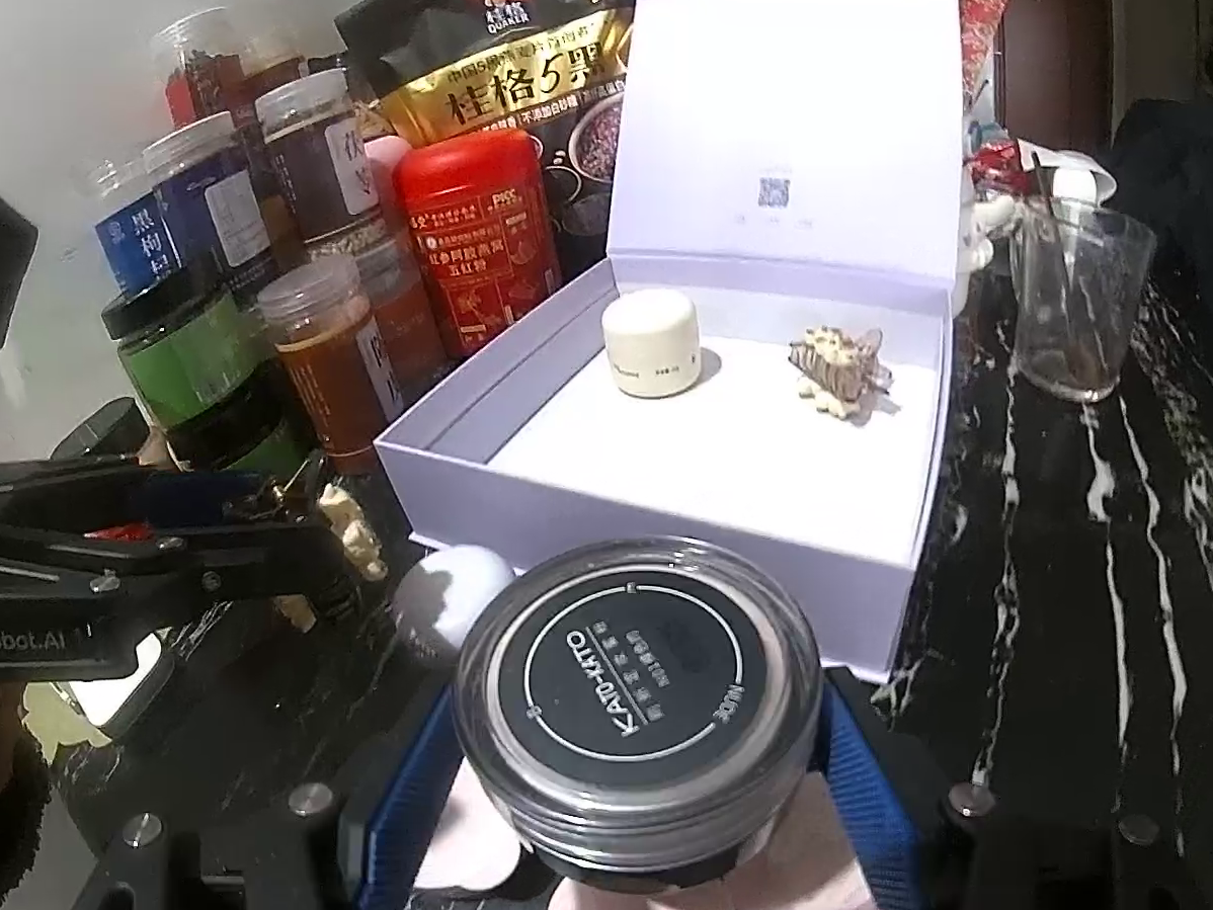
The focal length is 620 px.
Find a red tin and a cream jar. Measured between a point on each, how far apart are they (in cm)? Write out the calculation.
Red tin: at (478, 235), depth ≈ 36.0 cm
Cream jar: at (650, 346), depth ≈ 32.7 cm
Difference across the image ≈ 13.9 cm
Depth difference = 36.0 - 32.7 = 3.3 cm
Straight-line distance = √(difference across the image² + depth difference²) = √(13.9² + 3.3²) = 14.3 cm
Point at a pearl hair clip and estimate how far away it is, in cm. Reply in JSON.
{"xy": [837, 371], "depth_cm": 29.4}
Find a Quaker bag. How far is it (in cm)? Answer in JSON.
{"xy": [503, 73], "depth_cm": 36.9}
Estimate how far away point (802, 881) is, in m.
0.147
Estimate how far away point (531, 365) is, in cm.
34.4
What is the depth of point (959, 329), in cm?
38.4
